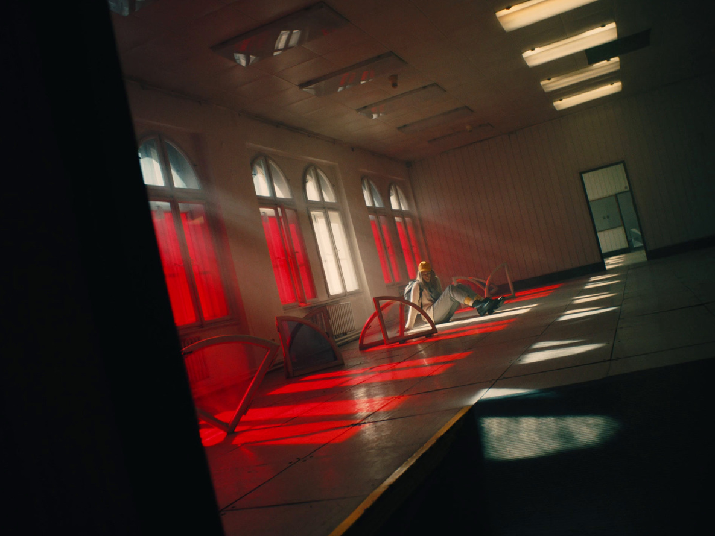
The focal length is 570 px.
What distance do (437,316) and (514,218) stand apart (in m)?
6.56

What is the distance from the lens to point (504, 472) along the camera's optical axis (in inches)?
98.3

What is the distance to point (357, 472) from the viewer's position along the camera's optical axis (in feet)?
7.91

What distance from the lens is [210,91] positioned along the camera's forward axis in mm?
7311

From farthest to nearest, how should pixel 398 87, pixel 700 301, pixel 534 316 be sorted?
pixel 398 87
pixel 534 316
pixel 700 301

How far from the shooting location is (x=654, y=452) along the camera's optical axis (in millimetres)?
2272

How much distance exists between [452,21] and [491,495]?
601 centimetres

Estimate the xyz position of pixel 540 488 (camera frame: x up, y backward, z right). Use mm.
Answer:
(-916, -2387, 763)

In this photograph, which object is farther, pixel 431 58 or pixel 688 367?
pixel 431 58

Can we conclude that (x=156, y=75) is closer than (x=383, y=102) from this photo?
Yes

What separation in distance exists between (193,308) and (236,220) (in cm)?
144

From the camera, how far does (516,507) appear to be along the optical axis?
243cm

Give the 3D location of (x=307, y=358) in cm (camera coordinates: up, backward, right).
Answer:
(-107, -677, -59)

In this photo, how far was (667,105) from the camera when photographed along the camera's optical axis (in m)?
13.2

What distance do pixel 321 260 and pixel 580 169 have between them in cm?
762

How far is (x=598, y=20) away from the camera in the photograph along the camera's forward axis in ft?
26.5

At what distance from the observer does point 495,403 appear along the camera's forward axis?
2757mm

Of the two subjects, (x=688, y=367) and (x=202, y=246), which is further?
(x=202, y=246)

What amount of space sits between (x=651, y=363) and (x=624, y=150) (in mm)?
12133

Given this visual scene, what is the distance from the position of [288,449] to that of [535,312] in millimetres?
5133

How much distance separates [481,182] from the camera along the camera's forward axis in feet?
47.8

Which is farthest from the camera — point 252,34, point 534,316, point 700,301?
point 534,316

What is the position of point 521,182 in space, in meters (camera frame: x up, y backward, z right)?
(2.12, -14.27, 4.07)
